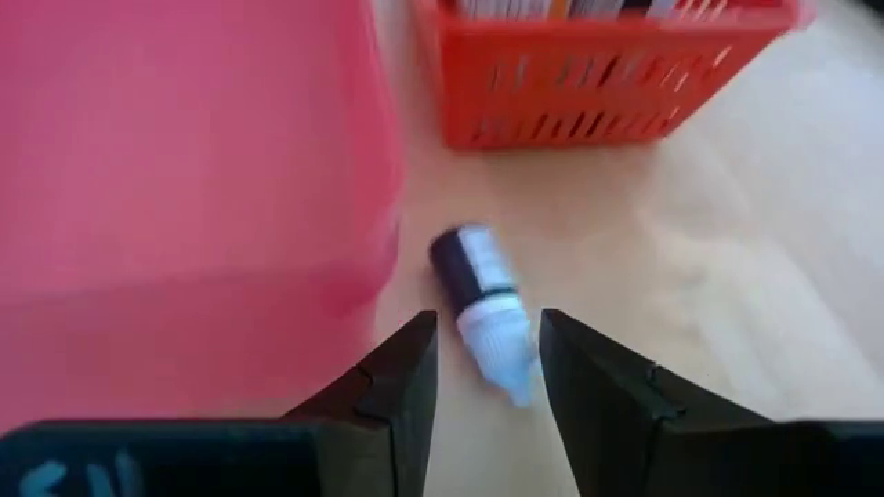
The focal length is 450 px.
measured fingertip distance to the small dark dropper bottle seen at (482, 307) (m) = 0.007
